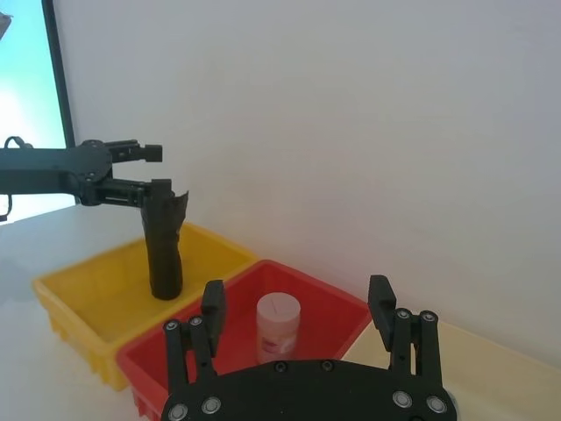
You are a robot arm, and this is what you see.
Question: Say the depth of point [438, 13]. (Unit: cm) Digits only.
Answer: 33

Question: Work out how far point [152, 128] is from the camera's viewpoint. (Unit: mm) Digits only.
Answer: 662

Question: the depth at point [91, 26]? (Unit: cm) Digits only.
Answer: 67

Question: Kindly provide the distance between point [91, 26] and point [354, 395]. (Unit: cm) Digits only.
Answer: 80

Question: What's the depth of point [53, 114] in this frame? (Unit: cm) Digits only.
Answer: 83

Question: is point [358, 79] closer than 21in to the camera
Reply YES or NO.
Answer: YES.

